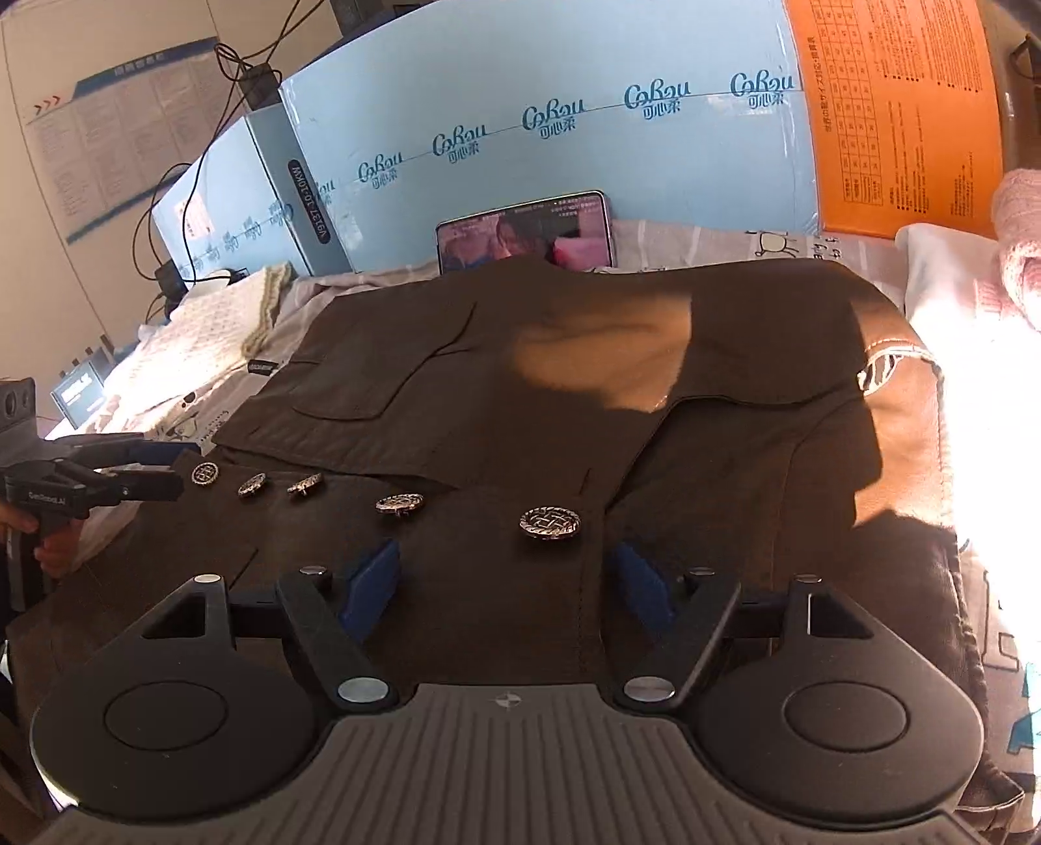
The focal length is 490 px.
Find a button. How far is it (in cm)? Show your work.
Position in the image: (550, 522)
Edges: (518, 524), (580, 524)
Span in pixels = 580 - 518 = 62 px
Real span ≈ 2.1 cm
Distance from the camera = focal length · real span / span in pixels = 490 · 2.1 / 62 = 16.6 cm
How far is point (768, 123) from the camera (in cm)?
28.7
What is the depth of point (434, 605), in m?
0.154
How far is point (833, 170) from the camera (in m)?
0.322
